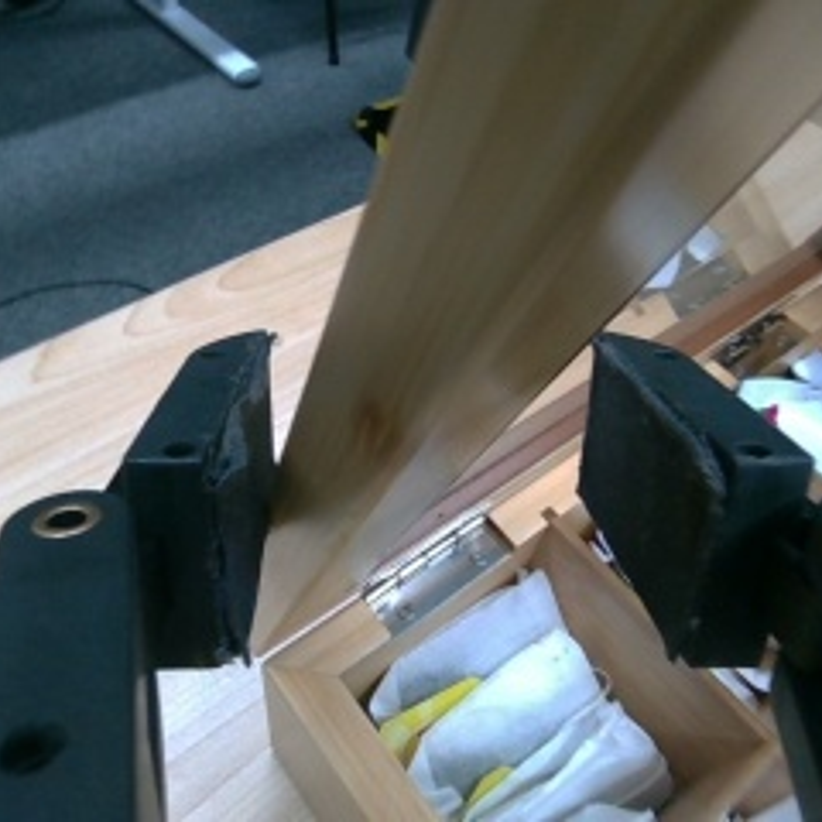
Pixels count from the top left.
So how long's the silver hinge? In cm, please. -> 3.6 centimeters or so.
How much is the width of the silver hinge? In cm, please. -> 1.4 centimeters wide.
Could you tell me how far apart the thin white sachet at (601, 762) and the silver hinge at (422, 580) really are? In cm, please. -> Approximately 6.0 centimeters.
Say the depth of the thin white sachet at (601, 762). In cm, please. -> Maybe 17.6 centimeters.
